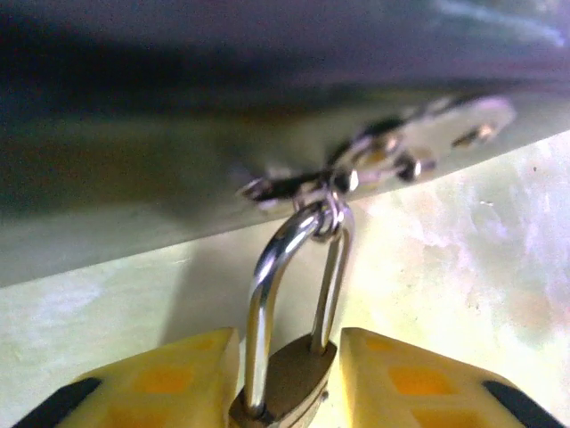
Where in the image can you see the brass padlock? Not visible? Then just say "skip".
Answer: <294, 382>
